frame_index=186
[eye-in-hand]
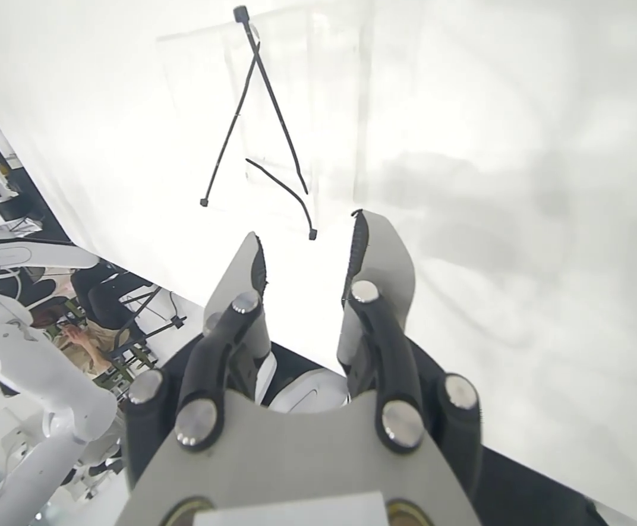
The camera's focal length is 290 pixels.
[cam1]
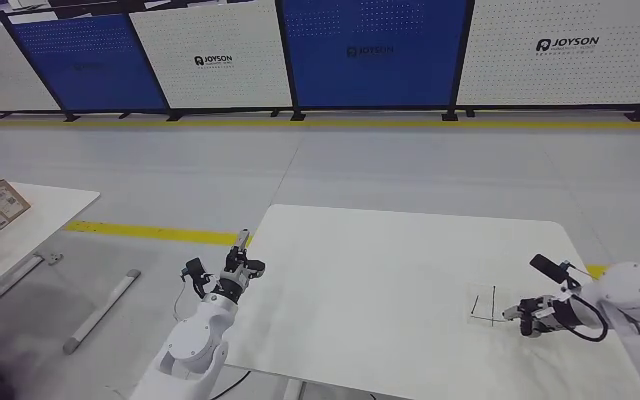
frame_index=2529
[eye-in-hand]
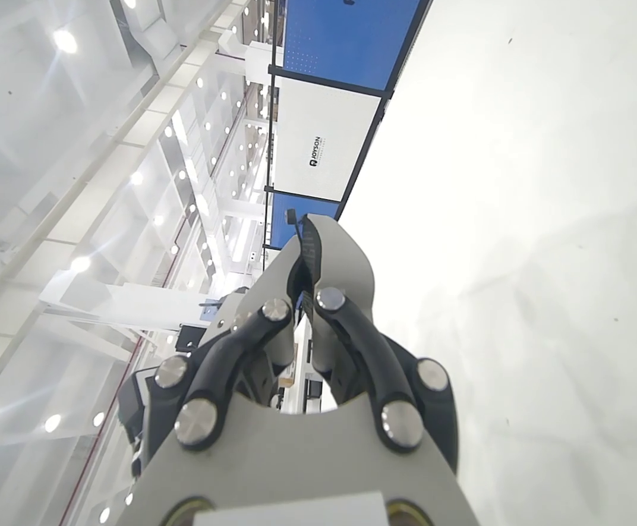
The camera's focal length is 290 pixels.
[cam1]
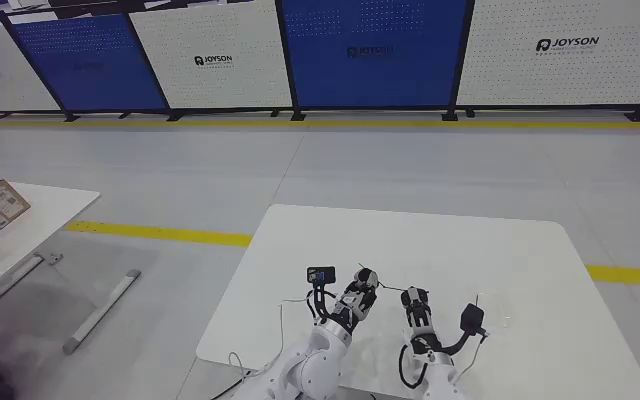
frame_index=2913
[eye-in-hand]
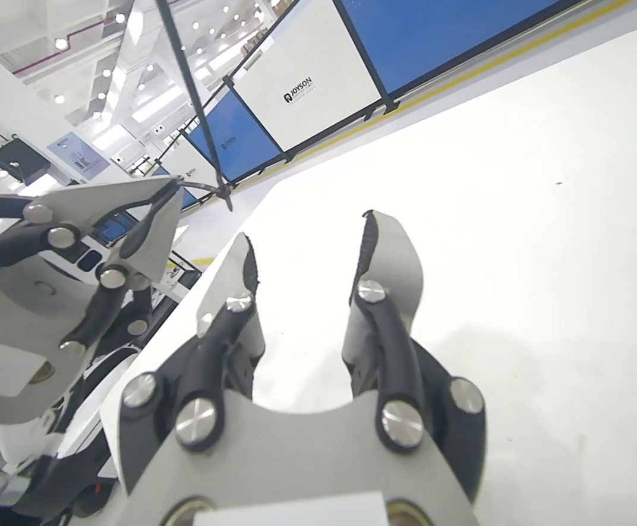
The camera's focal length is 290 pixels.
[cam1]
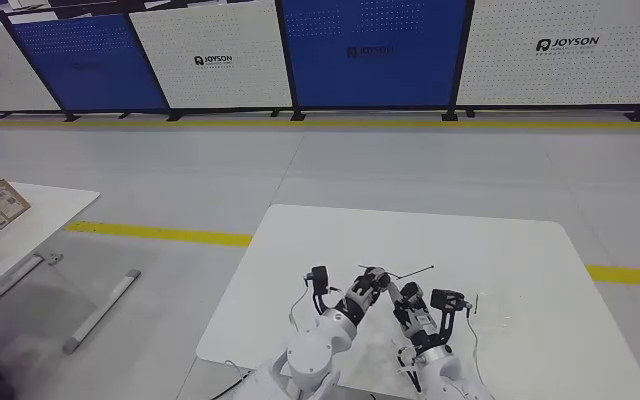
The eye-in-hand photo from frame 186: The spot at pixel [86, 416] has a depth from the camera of sixty centimetres.
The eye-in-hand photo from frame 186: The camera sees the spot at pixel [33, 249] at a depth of one hundred thirty-one centimetres.
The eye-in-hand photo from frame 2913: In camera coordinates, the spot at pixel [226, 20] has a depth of five hundred twenty-four centimetres.
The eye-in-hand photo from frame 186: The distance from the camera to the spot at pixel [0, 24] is twenty-six centimetres.
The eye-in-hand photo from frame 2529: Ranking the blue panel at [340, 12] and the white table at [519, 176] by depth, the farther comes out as the blue panel.
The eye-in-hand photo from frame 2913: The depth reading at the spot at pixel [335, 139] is two hundred forty-four centimetres.
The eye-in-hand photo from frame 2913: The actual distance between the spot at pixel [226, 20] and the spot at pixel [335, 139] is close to five hundred forty-one centimetres.
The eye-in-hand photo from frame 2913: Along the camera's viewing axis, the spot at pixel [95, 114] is five hundred eleven centimetres out.
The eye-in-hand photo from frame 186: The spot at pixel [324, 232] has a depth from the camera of nineteen centimetres.
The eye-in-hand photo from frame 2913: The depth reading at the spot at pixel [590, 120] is twenty-three centimetres.
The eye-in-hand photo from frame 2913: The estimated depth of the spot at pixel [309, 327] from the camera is twenty-eight centimetres.
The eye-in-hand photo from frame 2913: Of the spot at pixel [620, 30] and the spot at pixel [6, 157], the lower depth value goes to the spot at pixel [620, 30].
